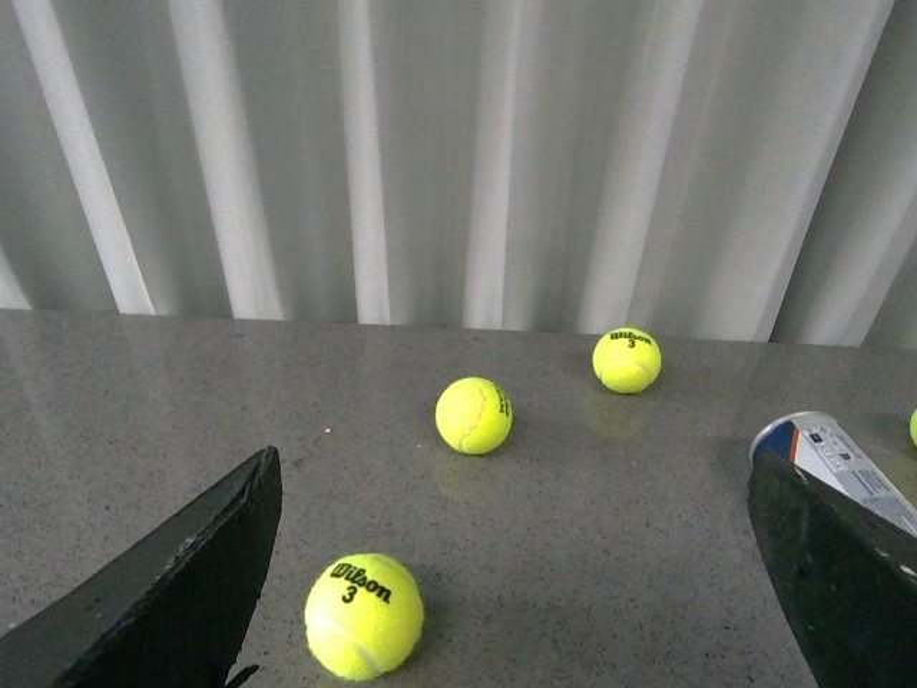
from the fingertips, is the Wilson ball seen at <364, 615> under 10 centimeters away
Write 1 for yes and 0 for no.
0
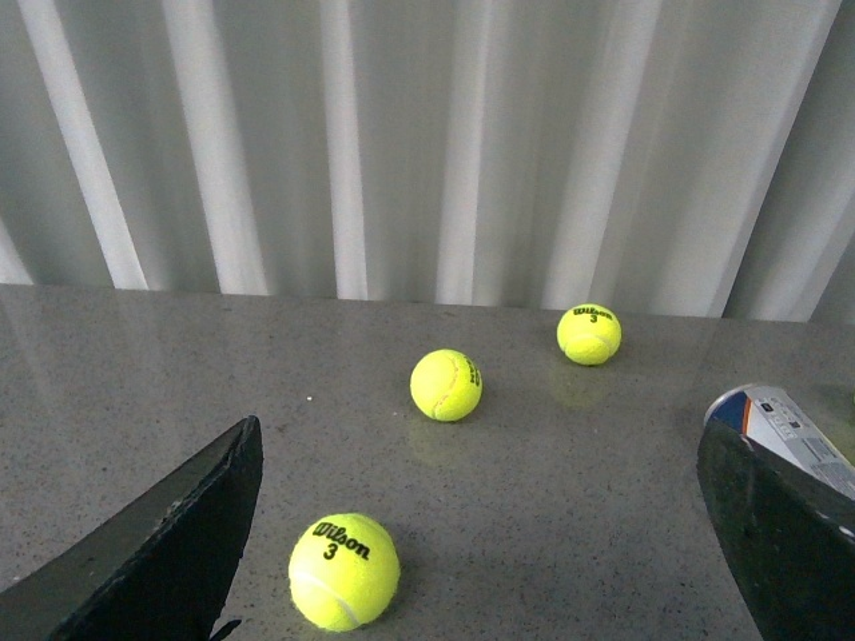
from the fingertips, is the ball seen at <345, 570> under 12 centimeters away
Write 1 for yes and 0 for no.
0
